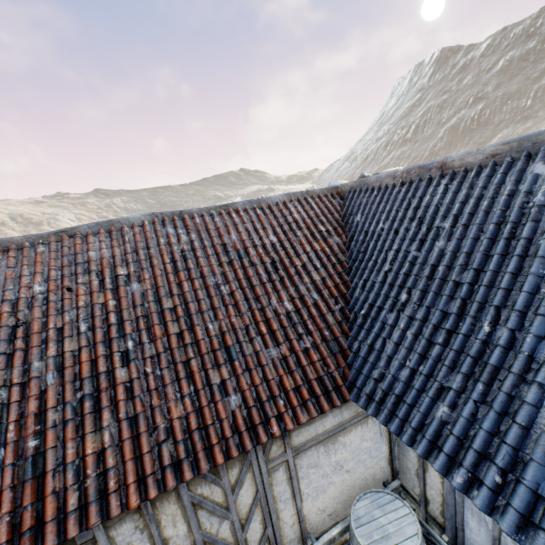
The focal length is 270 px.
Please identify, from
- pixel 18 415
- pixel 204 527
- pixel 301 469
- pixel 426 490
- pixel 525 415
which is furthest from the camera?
pixel 426 490

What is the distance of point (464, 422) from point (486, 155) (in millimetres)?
3422

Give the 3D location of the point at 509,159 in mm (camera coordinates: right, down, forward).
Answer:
(3027, -1440, 3479)

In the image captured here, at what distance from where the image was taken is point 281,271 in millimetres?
5008

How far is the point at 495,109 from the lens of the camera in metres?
65.2

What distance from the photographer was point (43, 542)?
8.66ft

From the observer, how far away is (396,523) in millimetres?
3826

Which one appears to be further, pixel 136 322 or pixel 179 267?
pixel 179 267

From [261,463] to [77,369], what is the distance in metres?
2.73

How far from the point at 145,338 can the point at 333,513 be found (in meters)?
4.01

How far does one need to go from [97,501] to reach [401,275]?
15.2 feet

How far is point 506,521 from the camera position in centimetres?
215

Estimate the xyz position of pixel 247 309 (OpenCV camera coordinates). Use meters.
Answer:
(-0.41, 0.61, 4.49)

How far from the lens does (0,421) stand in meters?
3.15

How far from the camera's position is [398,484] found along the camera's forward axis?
4.45 metres

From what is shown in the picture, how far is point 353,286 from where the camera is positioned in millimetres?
4910

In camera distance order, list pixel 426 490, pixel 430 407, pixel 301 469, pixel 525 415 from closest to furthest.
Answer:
pixel 525 415 < pixel 430 407 < pixel 301 469 < pixel 426 490

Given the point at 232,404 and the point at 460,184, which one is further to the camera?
the point at 460,184

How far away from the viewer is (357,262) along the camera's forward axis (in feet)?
16.8

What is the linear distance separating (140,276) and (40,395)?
6.53 ft

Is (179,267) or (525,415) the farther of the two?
(179,267)

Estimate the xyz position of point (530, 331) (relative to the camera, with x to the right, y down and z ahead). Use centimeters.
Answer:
(244, 56, 257)

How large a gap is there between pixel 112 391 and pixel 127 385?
0.17 m
